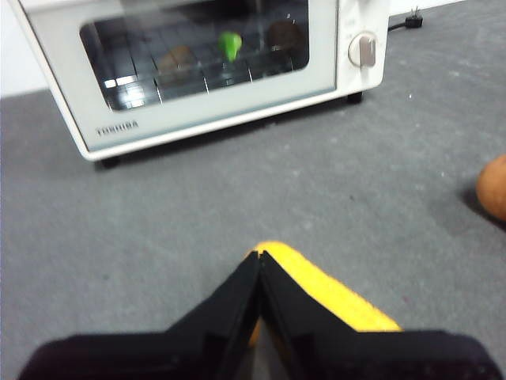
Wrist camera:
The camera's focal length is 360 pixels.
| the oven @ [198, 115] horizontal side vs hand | Left |
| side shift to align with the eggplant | 1.2 in to the left |
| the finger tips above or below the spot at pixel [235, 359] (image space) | Above |
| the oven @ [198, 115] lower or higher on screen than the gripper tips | Higher |
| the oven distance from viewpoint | 15.6 in |
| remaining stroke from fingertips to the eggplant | 11.9 in |
